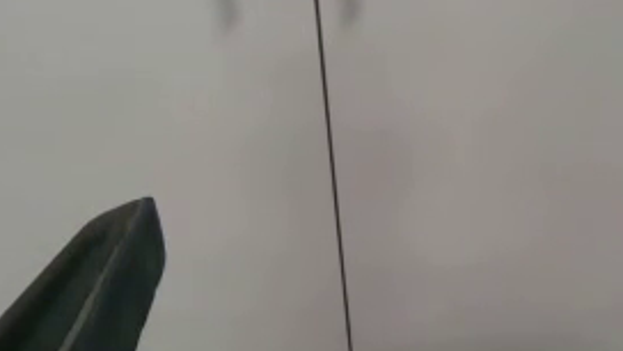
> How far back from the lens is the spot at (x=253, y=251) in mm?
680
> Of the spot at (x=466, y=10) and the spot at (x=612, y=324), is the latter farther from the camera?
yes
> From where the camera is, is the spot at (x=431, y=306) the more distant one compared to the spot at (x=131, y=106)?
yes
> Give an estimate of the distance between the spot at (x=420, y=81) and the spot at (x=131, y=106). Report lengths in mm.
221
> Can you measure the spot at (x=431, y=306) to the spot at (x=466, y=10) in mm?
300
> Find the depth of the spot at (x=420, y=81). Report lengths in mm.
566
